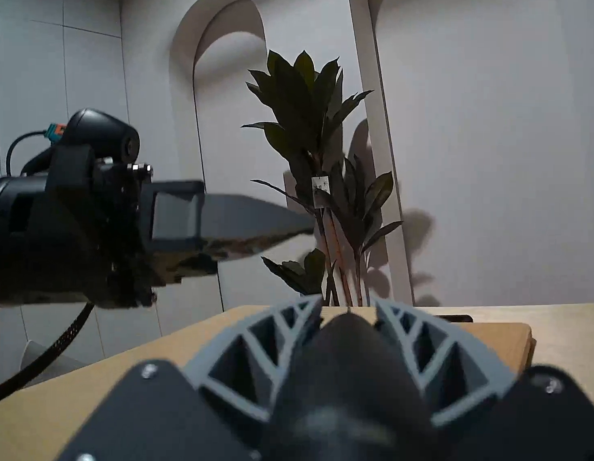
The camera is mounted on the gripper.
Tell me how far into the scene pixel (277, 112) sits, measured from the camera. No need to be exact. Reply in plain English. It's 149 centimetres away.
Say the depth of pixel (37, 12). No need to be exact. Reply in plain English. It's roughly 212 centimetres from the lens.
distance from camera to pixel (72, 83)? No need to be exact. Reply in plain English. I'd say 231 centimetres.
